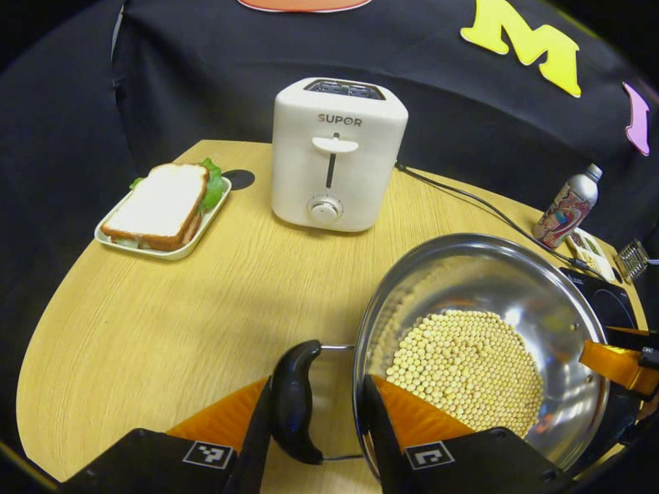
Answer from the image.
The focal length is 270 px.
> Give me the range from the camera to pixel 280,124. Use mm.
The depth is 208 millimetres.
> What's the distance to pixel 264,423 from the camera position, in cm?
About 9.1 centimetres from the camera.
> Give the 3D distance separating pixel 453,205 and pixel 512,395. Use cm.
roughly 30.9 centimetres
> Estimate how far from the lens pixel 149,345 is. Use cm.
I'd say 16.9 centimetres.
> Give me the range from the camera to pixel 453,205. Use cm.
The camera is 37.6 centimetres from pixel 453,205.
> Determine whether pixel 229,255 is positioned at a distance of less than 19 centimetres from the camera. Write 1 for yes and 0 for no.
0
